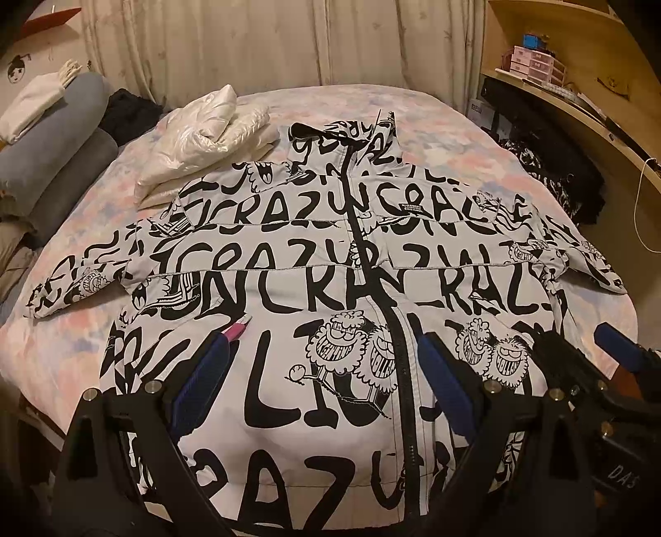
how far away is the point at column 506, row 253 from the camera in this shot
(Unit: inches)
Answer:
Depth: 14.3 inches.
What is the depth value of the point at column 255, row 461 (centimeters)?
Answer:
I'd say 17.1 centimeters.
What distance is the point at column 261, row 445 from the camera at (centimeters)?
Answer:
Its depth is about 18.3 centimeters.
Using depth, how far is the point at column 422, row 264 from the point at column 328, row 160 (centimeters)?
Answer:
It comes to 34.3 centimeters.
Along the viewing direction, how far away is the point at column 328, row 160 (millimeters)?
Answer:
560 millimeters.
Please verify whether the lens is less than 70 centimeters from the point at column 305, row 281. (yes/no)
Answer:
Yes.
